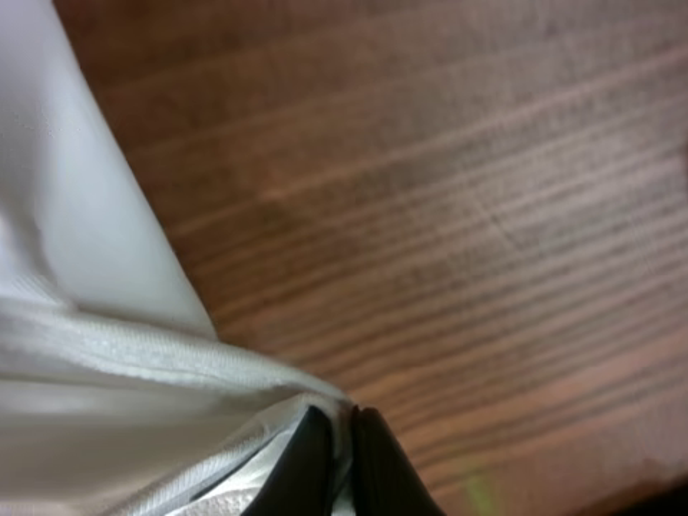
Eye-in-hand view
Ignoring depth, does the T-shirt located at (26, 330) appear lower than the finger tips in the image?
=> No.
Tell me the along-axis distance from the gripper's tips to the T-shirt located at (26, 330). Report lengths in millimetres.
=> 19 millimetres.
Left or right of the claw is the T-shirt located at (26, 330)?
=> Left.
